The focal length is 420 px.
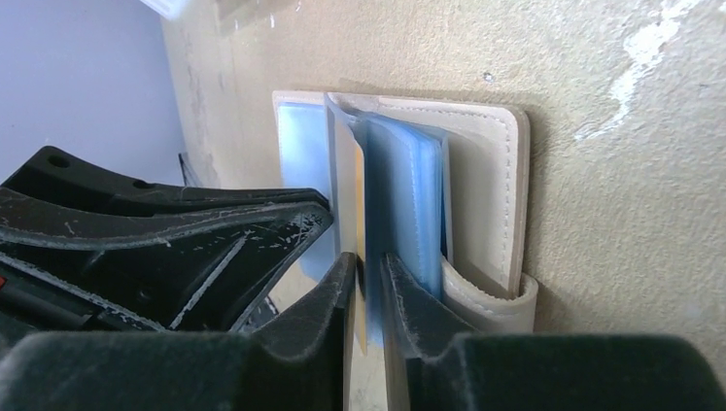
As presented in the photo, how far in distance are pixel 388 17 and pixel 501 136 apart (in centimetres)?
5.9

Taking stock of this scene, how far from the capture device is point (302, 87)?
0.665 feet

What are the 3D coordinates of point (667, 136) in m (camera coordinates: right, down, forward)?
(0.051, -0.012, 0.069)

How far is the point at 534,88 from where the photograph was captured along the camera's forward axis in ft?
0.296

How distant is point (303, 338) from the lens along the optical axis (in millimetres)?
74

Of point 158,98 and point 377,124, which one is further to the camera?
point 158,98

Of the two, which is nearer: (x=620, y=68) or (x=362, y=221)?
(x=620, y=68)

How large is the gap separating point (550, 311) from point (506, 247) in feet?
0.060

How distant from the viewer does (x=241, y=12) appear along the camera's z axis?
0.261 m

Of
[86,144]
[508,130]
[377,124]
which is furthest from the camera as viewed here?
[86,144]

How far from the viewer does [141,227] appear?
0.510ft

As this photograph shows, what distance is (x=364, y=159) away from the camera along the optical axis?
0.425 feet

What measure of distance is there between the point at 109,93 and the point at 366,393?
2.054ft

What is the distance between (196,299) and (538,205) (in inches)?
5.52

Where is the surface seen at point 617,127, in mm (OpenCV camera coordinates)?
(47, -14, 76)

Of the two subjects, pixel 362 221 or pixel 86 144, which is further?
pixel 86 144

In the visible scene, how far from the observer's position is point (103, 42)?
0.612m

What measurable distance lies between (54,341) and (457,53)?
0.101 m

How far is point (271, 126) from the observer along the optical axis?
0.258 meters

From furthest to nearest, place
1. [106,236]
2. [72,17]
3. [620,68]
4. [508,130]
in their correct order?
[72,17] → [106,236] → [508,130] → [620,68]

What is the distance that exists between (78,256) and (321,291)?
10.2cm

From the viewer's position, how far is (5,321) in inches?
5.76

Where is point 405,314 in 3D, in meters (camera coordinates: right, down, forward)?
(0.009, 0.023, 0.089)
